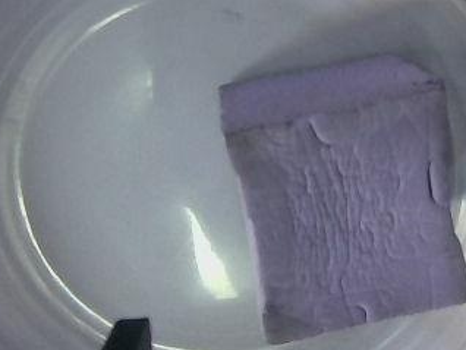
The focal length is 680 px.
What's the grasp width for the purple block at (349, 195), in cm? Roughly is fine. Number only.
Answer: 5
